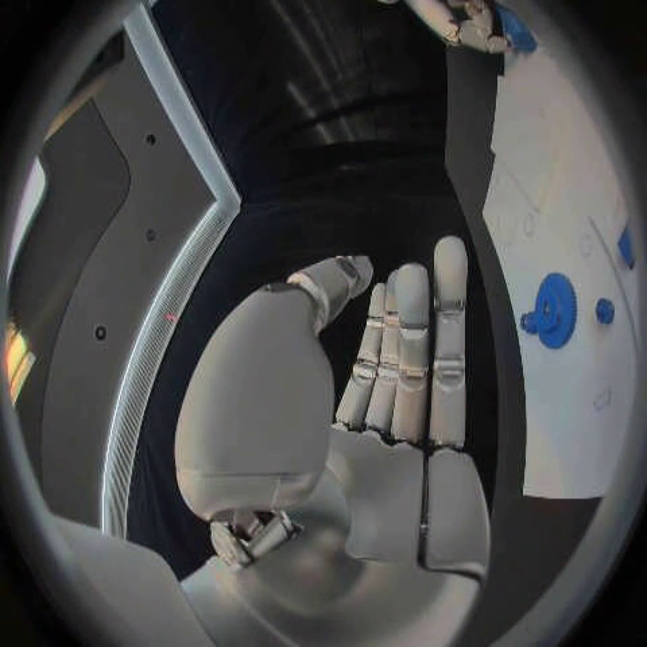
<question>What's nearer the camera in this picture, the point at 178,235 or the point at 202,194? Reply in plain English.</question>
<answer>Depth-wise, of the point at 178,235 and the point at 202,194, the nearer is the point at 178,235.</answer>
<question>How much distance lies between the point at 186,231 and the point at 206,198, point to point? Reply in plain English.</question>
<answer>From the point at 186,231 to the point at 206,198 it is 1.2 ft.</answer>
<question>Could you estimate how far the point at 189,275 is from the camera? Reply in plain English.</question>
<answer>The picture puts the point at 189,275 at a depth of 4.0 ft.</answer>
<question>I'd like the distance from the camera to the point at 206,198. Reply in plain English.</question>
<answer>From the viewpoint of this photo, the point at 206,198 is 4.6 ft away.</answer>
